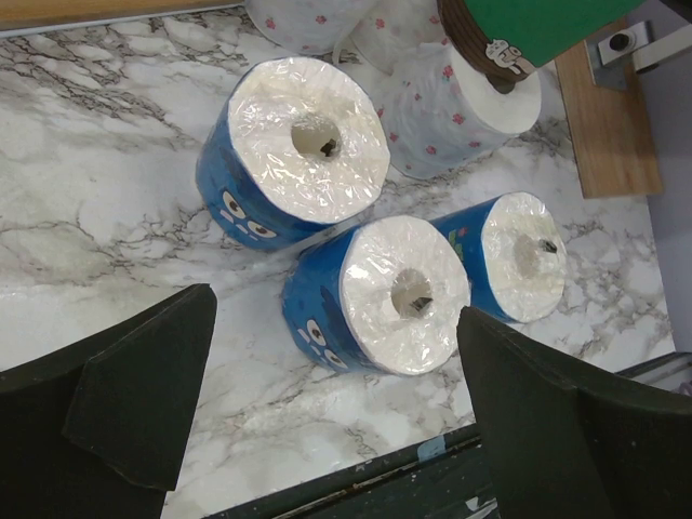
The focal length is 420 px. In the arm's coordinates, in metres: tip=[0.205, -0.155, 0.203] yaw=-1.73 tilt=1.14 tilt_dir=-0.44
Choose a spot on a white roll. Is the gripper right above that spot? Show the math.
White roll: at (443, 112)
Going straight down, the gripper lands at: (205, 331)
Gap right in the image: about 0.159 m
Gap up in the image: about 0.176 m
Image right, in the arm's axes = (cos(yaw), sin(yaw)) = (cos(-1.73), sin(-1.73)) = (-0.159, -0.987)
Image up, in the arm's axes = (-sin(yaw), cos(yaw)) = (0.987, -0.159)
Move = gap right * image right + gap up * image up = 0.159 * (-0.159, -0.987) + 0.176 * (0.987, -0.159) = (0.148, -0.185) m
Goal = tip + move = (0.205, -0.155) + (0.148, -0.185) = (0.353, -0.340) m
Length of the move = sqrt(0.148^2 + (-0.185)^2) = 0.237 m
Lined up (within 0.02 m)? 0.237 >= 0.02, so no
